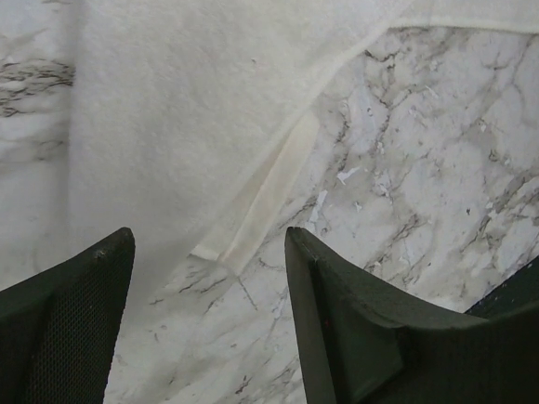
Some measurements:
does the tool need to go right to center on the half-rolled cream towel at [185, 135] no
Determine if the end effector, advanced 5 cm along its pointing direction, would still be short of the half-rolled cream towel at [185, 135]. yes
